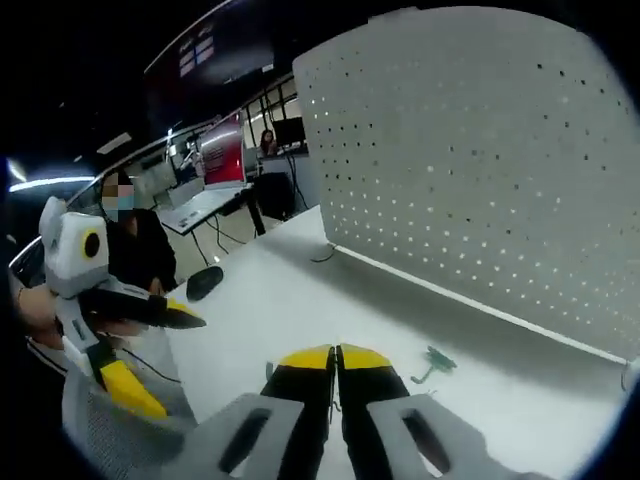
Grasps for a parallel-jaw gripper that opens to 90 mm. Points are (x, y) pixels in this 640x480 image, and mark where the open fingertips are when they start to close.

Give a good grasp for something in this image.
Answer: [[433, 367], [448, 348]]

